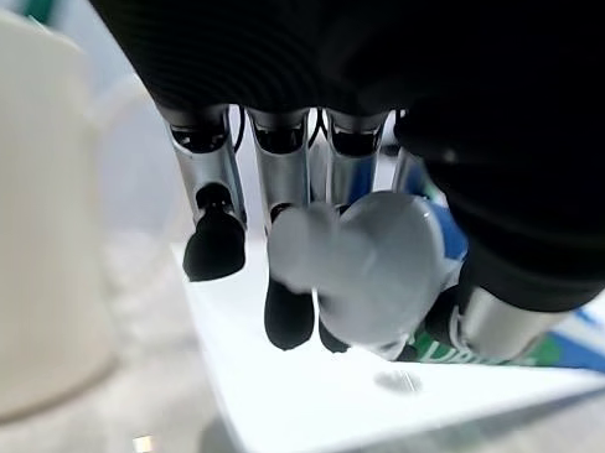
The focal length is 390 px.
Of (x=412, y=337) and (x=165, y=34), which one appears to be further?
(x=412, y=337)

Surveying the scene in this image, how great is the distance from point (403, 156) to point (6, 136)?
0.584 feet

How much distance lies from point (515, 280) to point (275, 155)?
9.2 centimetres

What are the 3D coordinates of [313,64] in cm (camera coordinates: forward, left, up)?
(7.5, -0.2, 2.9)

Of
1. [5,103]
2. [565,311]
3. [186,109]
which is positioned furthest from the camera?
[5,103]

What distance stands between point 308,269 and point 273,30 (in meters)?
0.06

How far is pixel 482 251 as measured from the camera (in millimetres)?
67

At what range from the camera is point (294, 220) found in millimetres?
114

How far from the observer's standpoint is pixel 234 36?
0.240 feet

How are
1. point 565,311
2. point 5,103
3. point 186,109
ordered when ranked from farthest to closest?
point 5,103, point 186,109, point 565,311

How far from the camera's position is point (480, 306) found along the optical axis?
0.09m

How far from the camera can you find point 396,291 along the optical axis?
0.11m

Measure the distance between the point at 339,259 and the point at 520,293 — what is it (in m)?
0.05

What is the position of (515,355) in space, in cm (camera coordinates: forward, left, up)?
(9.9, -5.9, -3.6)

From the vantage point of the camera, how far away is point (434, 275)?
0.11 m

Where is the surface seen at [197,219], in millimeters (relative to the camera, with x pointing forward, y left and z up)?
(132, 34, 2)

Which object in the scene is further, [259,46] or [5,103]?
[5,103]

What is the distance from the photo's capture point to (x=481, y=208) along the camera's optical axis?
2.43 inches

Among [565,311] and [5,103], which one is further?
[5,103]

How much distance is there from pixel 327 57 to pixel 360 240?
0.06 metres

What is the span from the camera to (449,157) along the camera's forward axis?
63mm

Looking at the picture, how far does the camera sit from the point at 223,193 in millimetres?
135

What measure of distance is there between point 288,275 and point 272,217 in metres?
0.04
